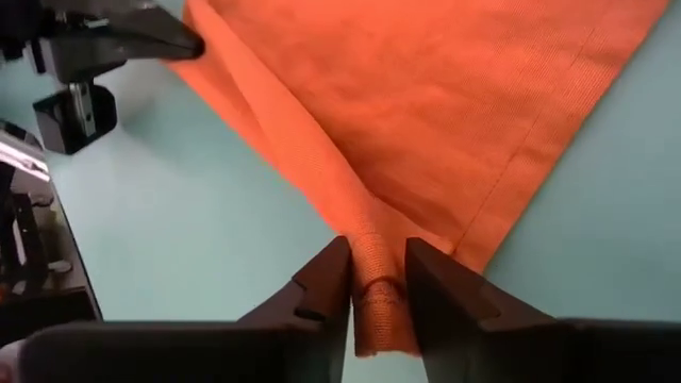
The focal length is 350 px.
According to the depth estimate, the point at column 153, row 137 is 26.0 cm from the camera.
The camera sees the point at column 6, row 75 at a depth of 39.7 cm.
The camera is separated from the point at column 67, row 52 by 20.8 cm.
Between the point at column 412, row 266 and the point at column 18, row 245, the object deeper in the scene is the point at column 18, row 245.
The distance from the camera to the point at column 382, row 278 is 9.3 cm.
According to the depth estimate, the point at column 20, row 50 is 19.5 cm from the camera.
